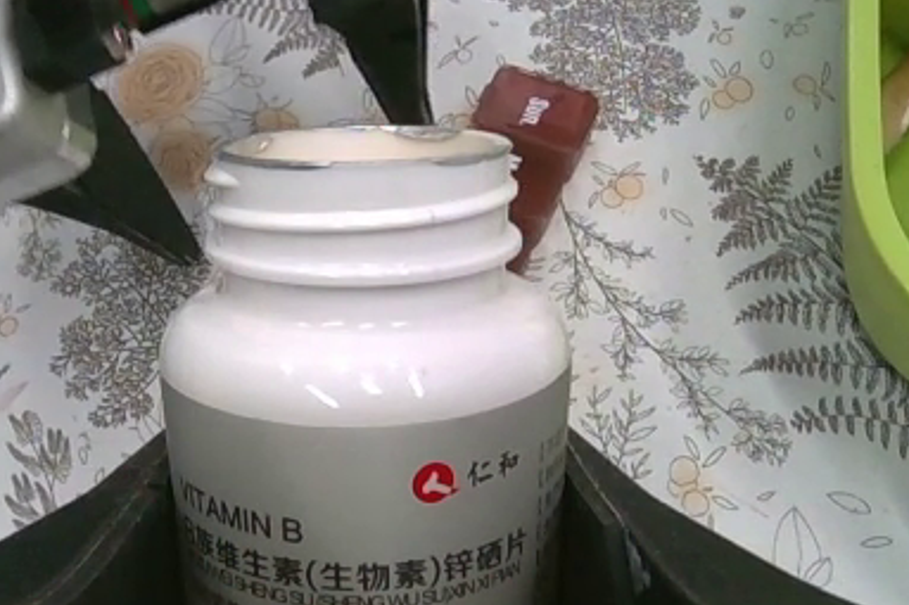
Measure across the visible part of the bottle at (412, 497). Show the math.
Physical size ≈ 4.4 cm
Opposite edges: (176, 497), (558, 497)
Size in the image = 558 − 176 = 382 px
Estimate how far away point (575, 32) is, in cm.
36.6
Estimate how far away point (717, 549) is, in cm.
9.4
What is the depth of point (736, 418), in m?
0.297
